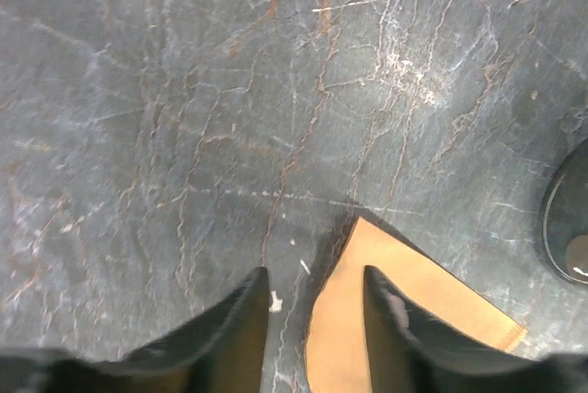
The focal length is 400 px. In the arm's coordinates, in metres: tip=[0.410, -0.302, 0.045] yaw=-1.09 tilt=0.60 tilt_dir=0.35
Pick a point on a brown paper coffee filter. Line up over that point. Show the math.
Brown paper coffee filter: at (337, 357)
Where the gripper would land: (309, 248)
Offset right in the picture ≈ 0.014 m
Offset up in the picture ≈ -0.058 m
Picture right, in the arm's axes = (cos(yaw), sin(yaw)) = (cos(-1.09), sin(-1.09)) = (0.462, -0.887)
Picture up, in the arm's axes = (-sin(yaw), cos(yaw)) = (0.887, 0.462)
Move = offset right × picture right + offset up × picture up = 0.014 × (0.462, -0.887) + (-0.058) × (0.887, 0.462) = (-0.045, -0.039) m
Goal = tip + move = (0.410, -0.302) + (-0.045, -0.039) = (0.365, -0.341) m
Distance to move = √((-0.045)² + (-0.039)²) = 0.060 m
Lined up before moving (within 0.02 m)? 0.060 ≥ 0.02, so no
